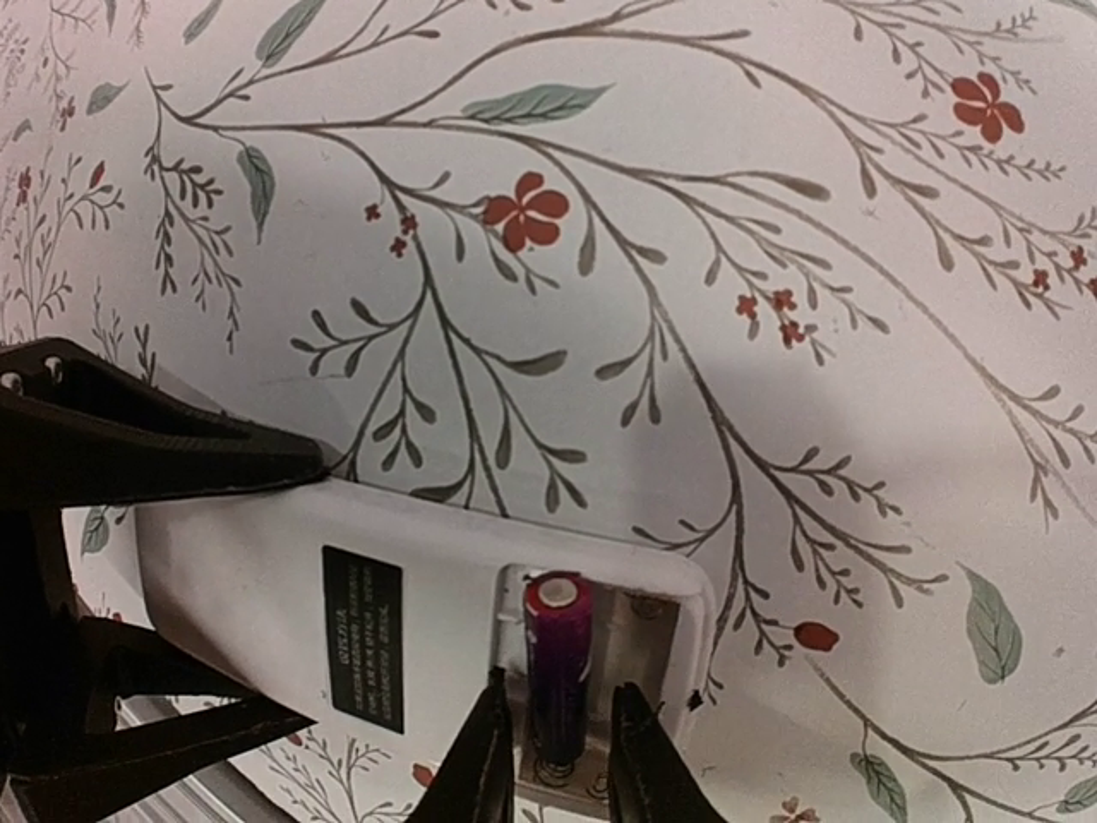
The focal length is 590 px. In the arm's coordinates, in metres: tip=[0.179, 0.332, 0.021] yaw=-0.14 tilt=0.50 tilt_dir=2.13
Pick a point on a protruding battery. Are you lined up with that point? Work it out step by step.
Protruding battery: at (557, 595)
Spot straight below the gripper: (558, 707)
Gap right in the image ~ 0.004 m
Gap up in the image ~ 0.026 m
Image right, in the arm's axes = (cos(yaw), sin(yaw)) = (cos(-0.14), sin(-0.14)) = (0.990, -0.140)
Image up, in the arm's axes = (-sin(yaw), cos(yaw)) = (0.140, 0.990)
Move = gap right * image right + gap up * image up = 0.004 * (0.990, -0.140) + 0.026 * (0.140, 0.990) = (0.008, 0.025) m
Target = tip + move = (0.179, 0.332) + (0.008, 0.025) = (0.187, 0.357) m
Length of the move = sqrt(0.008**2 + 0.025**2) = 0.026 m
Lined up (within 0.02 m)? 0.026 >= 0.02, so no
